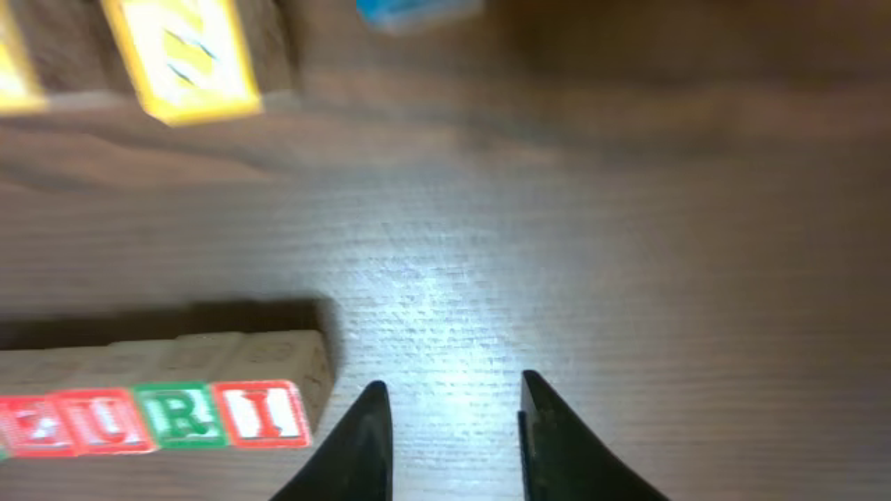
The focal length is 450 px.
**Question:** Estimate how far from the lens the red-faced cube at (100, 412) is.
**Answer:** 16.0 cm.

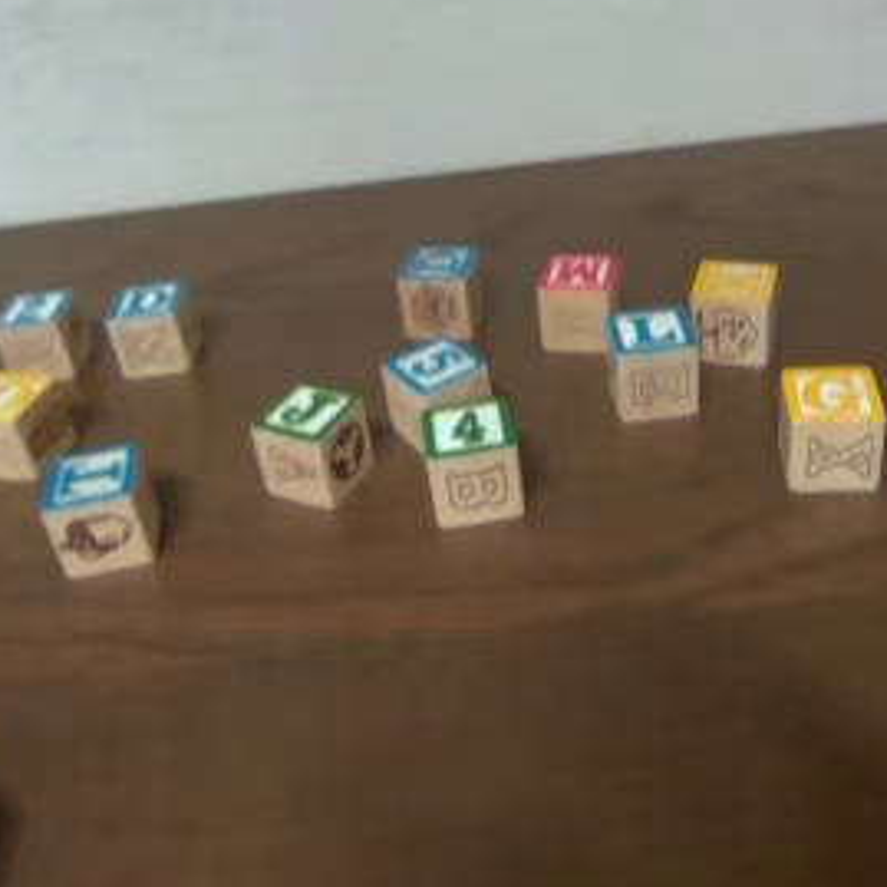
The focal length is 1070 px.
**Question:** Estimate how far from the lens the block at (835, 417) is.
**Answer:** 34.3 cm.

